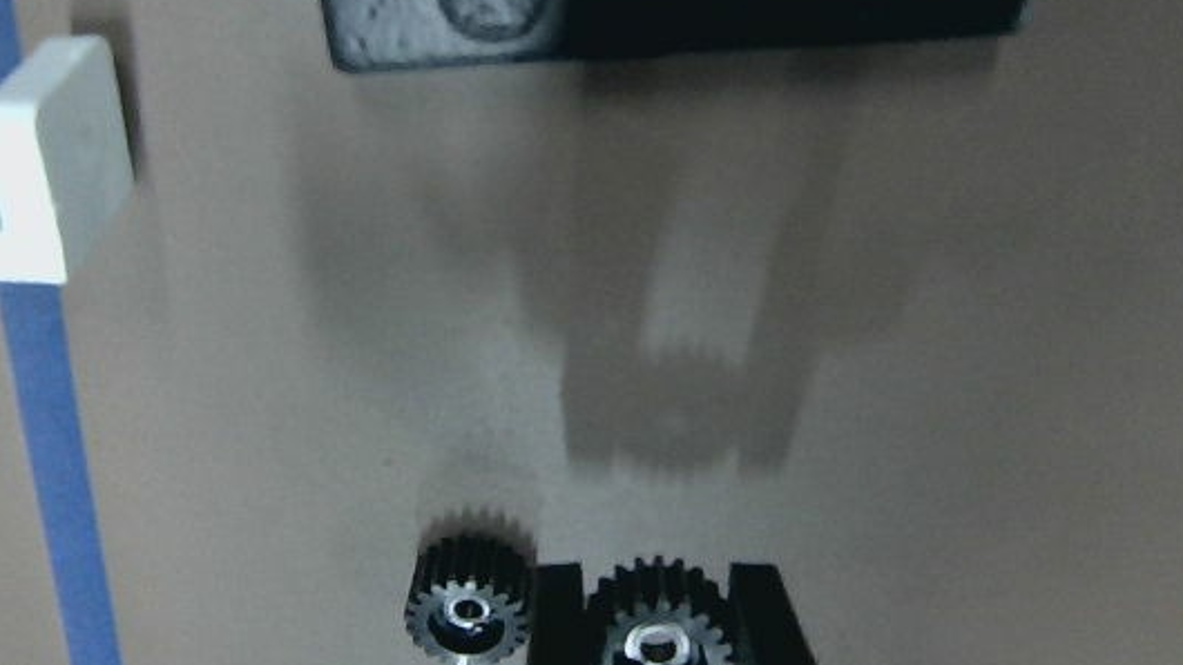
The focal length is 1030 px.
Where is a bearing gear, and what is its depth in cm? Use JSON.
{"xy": [661, 619], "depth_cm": 14.1}
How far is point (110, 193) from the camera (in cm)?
14.6
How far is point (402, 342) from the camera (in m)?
0.166
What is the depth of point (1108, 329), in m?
0.161
